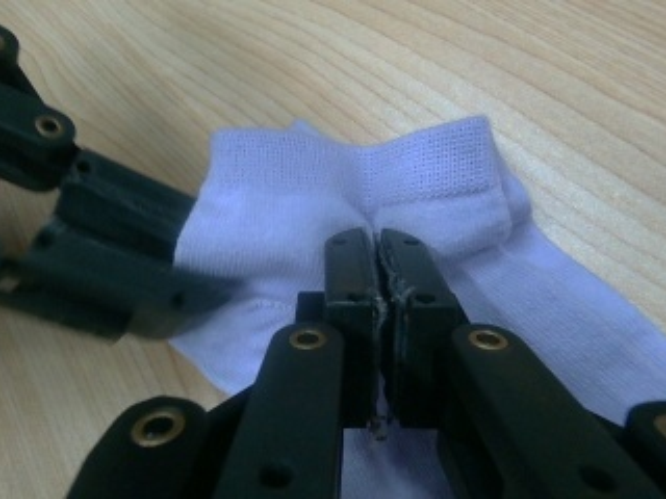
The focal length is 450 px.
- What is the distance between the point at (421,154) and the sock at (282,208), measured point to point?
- roughly 34 mm
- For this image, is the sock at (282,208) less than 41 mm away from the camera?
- no
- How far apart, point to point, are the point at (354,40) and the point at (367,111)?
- roughly 31 mm
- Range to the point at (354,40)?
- roughly 153 mm
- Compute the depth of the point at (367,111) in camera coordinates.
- roughly 140 mm
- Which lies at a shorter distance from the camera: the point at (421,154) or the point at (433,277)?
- the point at (433,277)
